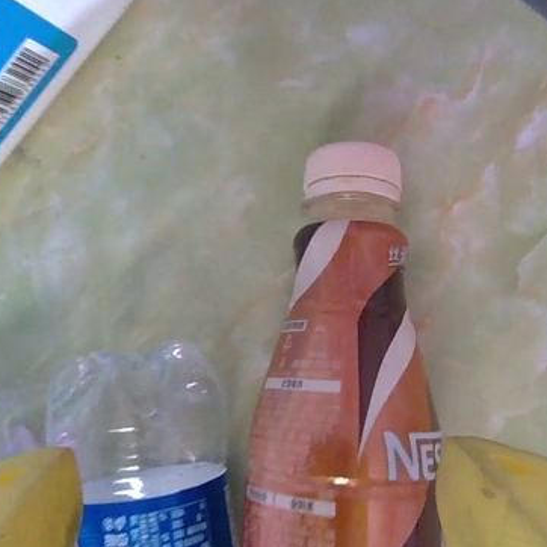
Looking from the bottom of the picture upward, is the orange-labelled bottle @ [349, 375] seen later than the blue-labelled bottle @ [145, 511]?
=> Yes.
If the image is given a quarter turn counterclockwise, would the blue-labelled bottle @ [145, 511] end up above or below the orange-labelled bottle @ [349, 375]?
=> Below.
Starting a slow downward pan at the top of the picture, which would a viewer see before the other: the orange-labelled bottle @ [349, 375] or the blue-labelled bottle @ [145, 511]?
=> The orange-labelled bottle.
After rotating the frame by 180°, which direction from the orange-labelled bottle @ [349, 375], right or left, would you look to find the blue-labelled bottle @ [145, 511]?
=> Right.
